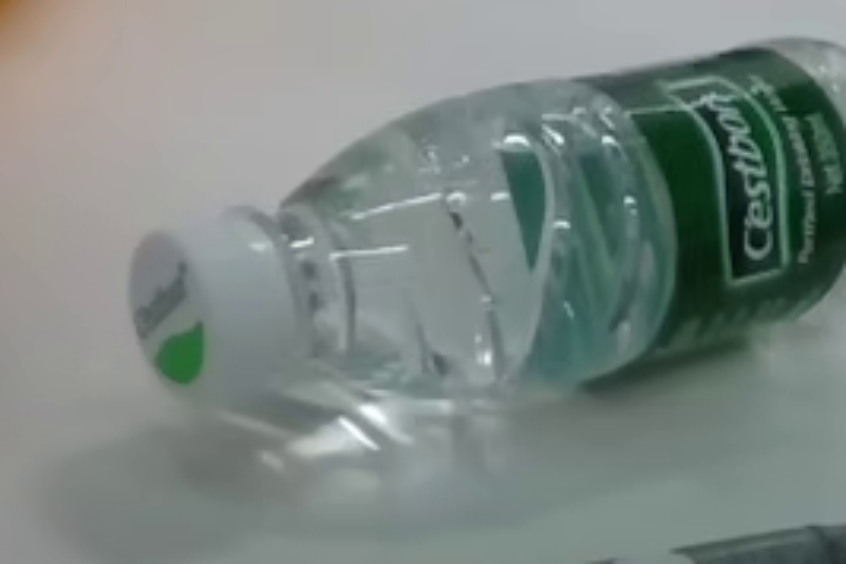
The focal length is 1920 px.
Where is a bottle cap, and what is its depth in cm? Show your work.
Location: (210, 283)
Endpoints: (192, 227), (239, 401)
Span in pixels = sqrt((239 - 192)^2 + (401 - 227)^2) = 180 px
Actual span ≈ 3.1 cm
Distance from the camera = focal length * actual span / span in pixels = 1920 * 3.1 / 180 = 33.1 cm
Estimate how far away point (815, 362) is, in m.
0.432
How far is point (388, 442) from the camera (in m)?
0.378
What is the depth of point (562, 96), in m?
0.377
